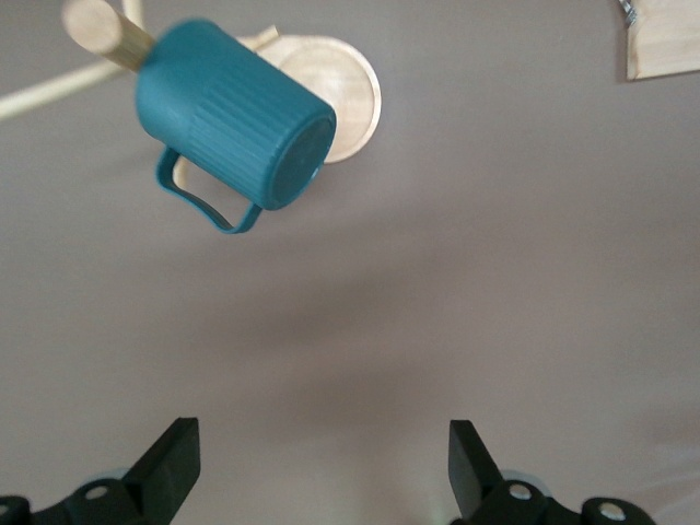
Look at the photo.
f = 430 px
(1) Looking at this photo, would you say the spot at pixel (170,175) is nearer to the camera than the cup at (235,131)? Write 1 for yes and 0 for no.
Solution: 0
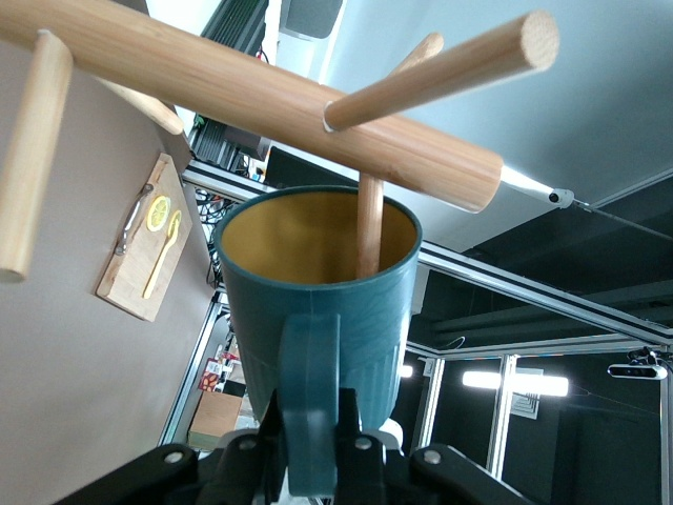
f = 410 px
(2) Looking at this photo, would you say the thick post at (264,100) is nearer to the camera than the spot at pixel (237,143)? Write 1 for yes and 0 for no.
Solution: 1
